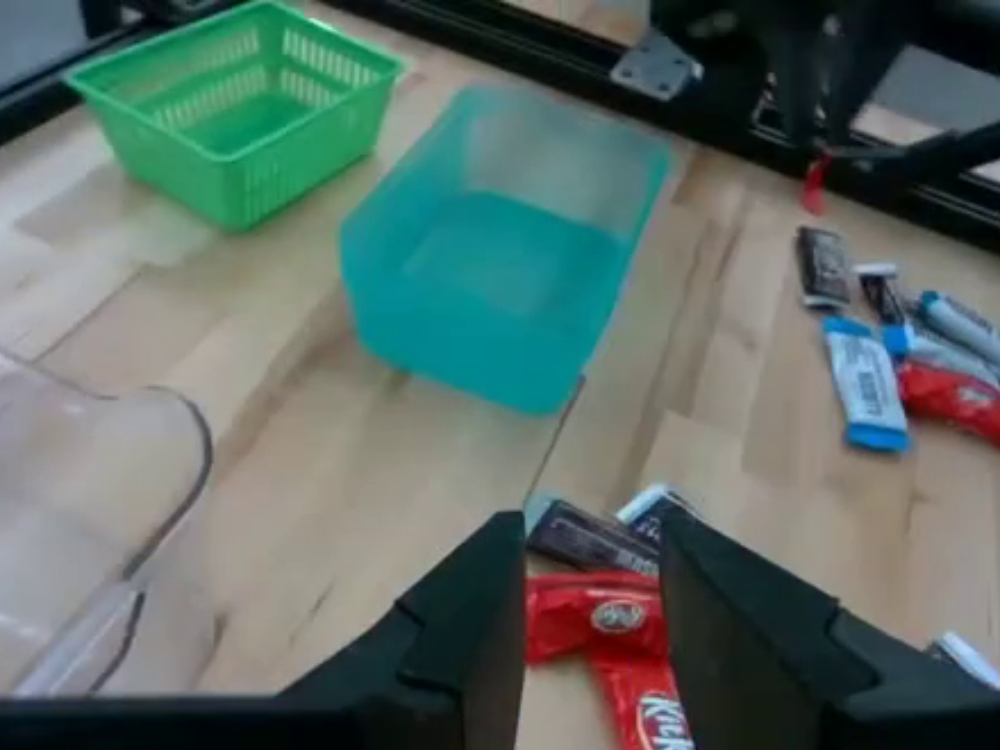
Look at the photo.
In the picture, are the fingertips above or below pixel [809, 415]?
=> below
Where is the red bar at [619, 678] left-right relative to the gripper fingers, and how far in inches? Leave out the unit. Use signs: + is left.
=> -0.9
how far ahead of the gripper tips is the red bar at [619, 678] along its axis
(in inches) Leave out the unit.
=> 5.0
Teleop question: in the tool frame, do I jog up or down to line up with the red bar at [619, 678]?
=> down
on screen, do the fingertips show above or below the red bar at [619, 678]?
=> above
